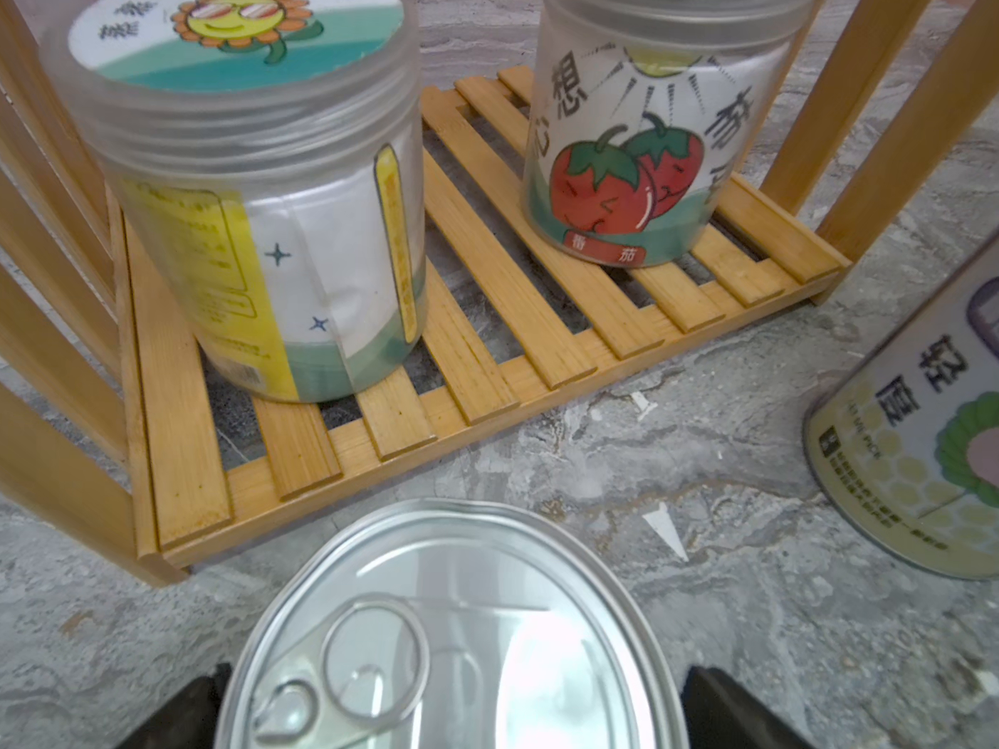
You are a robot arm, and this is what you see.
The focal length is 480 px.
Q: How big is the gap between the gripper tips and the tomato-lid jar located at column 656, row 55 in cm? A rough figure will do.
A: 16 cm.
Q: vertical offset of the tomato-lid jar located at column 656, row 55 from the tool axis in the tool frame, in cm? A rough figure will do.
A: Up by 11 cm.
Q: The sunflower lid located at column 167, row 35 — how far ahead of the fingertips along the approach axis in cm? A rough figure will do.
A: 6 cm.
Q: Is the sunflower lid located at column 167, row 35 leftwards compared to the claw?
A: Yes.
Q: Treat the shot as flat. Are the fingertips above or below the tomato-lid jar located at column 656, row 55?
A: Below.
